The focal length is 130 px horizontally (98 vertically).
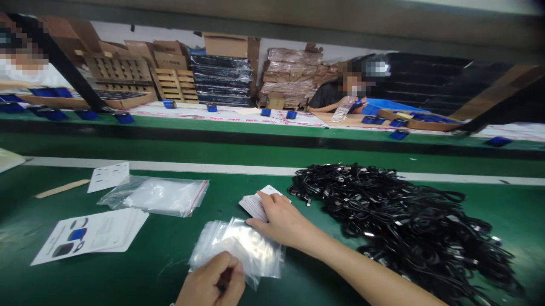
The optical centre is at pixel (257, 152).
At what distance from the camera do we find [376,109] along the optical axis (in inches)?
47.10

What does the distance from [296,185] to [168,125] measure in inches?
27.32

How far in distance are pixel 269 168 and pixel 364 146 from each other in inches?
25.30

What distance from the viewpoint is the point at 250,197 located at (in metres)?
0.288

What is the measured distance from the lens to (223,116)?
765mm

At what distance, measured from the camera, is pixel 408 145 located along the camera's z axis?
693 millimetres

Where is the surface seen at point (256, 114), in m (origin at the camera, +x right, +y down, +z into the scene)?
(-0.007, -0.310, 0.819)

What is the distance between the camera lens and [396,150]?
0.708 m

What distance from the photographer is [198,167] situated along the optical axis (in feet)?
1.304

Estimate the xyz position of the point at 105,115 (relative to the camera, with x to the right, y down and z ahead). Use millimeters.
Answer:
(-699, -226, 609)

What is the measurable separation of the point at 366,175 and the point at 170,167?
54.1cm

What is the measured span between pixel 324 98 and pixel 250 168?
1057mm

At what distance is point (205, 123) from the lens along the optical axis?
687 mm

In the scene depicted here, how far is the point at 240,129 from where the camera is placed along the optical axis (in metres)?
0.690

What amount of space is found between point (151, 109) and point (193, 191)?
0.788m

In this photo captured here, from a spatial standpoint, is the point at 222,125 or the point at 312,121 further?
the point at 312,121

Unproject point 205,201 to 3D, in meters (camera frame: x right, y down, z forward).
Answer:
(-0.120, 0.148, 0.307)

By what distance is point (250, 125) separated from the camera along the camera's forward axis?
0.705 metres

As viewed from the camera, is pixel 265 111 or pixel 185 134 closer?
pixel 185 134

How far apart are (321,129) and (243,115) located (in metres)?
0.464
